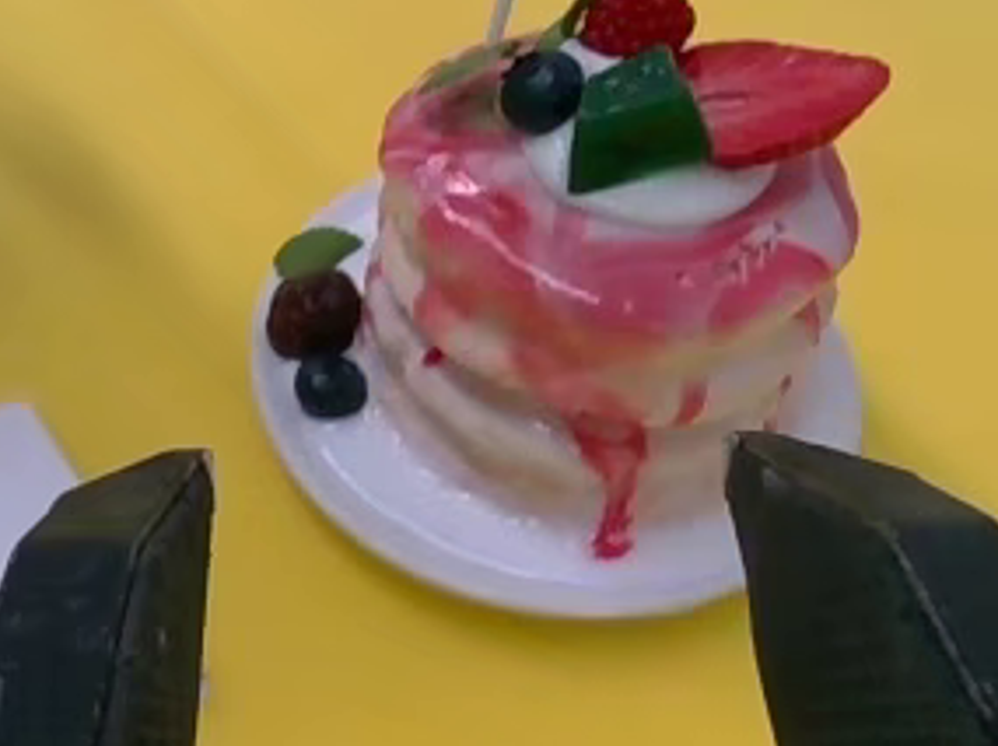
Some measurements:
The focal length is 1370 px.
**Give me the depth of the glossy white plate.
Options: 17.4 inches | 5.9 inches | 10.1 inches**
10.1 inches

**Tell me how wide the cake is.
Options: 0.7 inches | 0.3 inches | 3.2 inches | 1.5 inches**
3.2 inches

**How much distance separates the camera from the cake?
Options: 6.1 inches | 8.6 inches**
8.6 inches

